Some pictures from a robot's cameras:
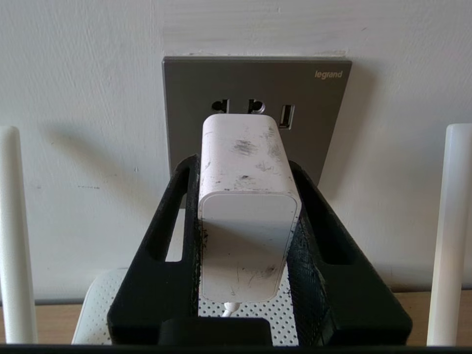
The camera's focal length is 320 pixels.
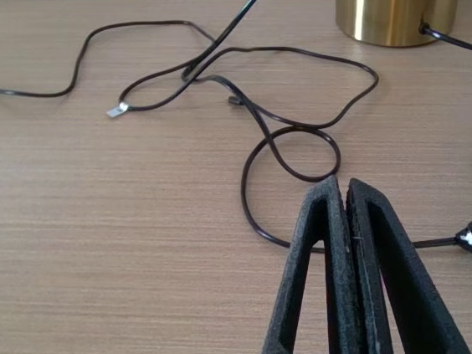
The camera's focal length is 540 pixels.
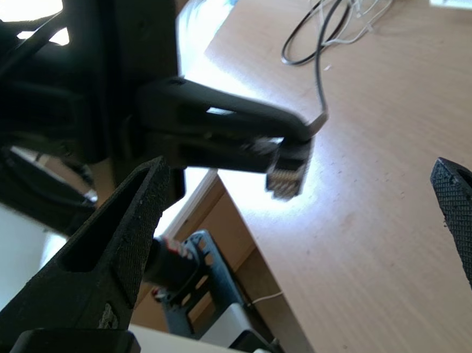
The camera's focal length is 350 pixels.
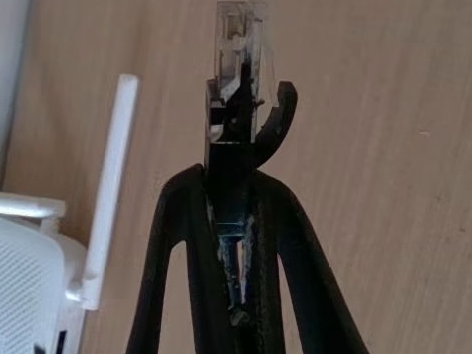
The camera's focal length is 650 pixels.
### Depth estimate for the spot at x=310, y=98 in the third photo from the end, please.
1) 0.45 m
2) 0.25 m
1) 0.45 m

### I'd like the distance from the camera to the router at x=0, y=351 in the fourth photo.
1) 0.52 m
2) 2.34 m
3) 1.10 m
1) 0.52 m

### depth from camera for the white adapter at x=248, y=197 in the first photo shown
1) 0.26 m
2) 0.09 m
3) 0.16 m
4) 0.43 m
2) 0.09 m

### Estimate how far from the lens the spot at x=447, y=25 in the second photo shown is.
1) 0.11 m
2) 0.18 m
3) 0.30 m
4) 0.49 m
4) 0.49 m

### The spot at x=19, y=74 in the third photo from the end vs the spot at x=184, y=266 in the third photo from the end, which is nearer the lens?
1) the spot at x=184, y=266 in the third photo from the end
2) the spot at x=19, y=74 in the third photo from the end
1) the spot at x=184, y=266 in the third photo from the end

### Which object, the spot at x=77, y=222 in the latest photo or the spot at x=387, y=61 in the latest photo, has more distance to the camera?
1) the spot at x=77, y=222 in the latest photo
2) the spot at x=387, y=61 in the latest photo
1) the spot at x=77, y=222 in the latest photo

